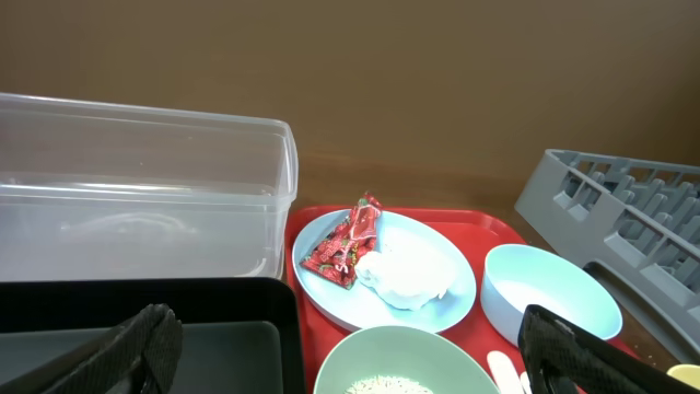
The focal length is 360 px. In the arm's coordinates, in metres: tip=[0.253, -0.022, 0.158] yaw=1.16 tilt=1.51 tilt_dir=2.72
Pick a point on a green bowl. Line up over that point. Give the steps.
Green bowl: at (395, 356)
Going straight down, the gripper lands: below the picture
Error right in the picture ≈ 0.058 m
Error up in the picture ≈ 0.100 m
Picture right, in the arm's axes = (cos(yaw), sin(yaw)) = (cos(1.16), sin(1.16)) = (0.399, 0.917)
Picture up, in the arm's axes = (-sin(yaw), cos(yaw)) = (-0.917, 0.399)
Move = error right * picture right + error up * picture up = 0.058 * (0.399, 0.917) + 0.100 * (-0.917, 0.399) = (-0.069, 0.093) m
Goal = tip + move = (0.253, -0.022) + (-0.069, 0.093) = (0.184, 0.071) m
Distance to move = sqrt((-0.069)^2 + 0.093^2) = 0.116 m
Lined up before the move (within 0.02 m)? 0.116 >= 0.02, so no
